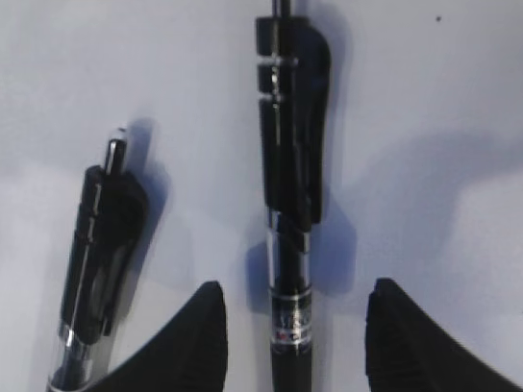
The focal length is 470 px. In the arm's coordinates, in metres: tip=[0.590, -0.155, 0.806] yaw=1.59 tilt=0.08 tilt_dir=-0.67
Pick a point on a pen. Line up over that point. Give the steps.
Pen: pixel (289, 222)
Spot straight below the gripper: (293, 294)
Offset right in the picture ~ -0.002 m
Offset up in the picture ~ 0.021 m
Picture right, in the arm's axes = (cos(yaw), sin(yaw)) = (cos(1.59), sin(1.59)) = (-0.019, 1.000)
Picture up, in the arm's axes = (-sin(yaw), cos(yaw)) = (-1.000, -0.019)
Move = offset right * picture right + offset up * picture up = -0.002 * (-0.019, 1.000) + 0.021 * (-1.000, -0.019) = (-0.021, -0.002) m
New position = tip + move = (0.590, -0.155) + (-0.021, -0.002) = (0.569, -0.157) m
Distance to move = sqrt((-0.021)**2 + (-0.002)**2) = 0.021 m
Lined up before the move (within 0.02 m)? 0.021 >= 0.02, so no
